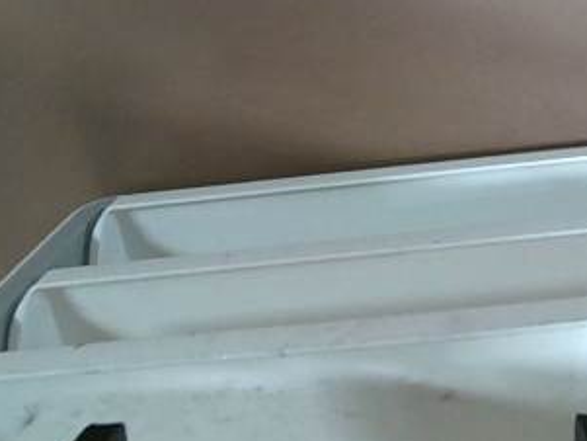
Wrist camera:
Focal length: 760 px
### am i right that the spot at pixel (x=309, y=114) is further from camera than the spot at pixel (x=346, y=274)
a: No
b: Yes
b

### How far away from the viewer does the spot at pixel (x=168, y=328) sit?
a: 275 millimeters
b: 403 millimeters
a

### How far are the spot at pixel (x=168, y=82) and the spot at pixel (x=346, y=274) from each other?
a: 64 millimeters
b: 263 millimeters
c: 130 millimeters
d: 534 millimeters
c

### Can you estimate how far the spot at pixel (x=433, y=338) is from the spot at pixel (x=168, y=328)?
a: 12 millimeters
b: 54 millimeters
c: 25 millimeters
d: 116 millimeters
d

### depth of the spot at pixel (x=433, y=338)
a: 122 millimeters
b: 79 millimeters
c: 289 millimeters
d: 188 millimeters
d

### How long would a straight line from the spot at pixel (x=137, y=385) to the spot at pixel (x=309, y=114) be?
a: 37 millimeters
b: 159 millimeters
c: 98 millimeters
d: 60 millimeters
b

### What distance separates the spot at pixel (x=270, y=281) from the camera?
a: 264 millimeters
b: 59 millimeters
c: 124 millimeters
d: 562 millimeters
a

